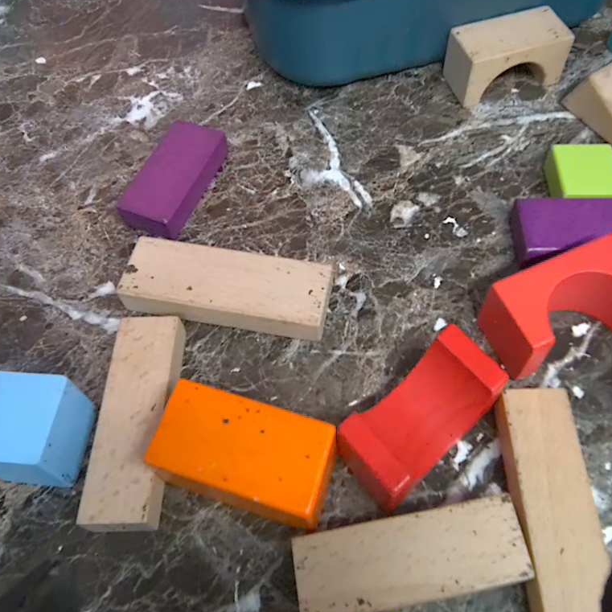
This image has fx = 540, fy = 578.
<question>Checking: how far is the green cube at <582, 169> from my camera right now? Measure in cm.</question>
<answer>About 25.7 cm.</answer>
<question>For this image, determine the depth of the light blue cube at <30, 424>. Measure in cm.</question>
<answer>It's about 18.5 cm away.</answer>
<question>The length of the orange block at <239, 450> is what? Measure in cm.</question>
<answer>Looks like 6.0 cm.</answer>
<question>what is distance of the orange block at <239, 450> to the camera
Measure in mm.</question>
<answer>179 mm or so.</answer>
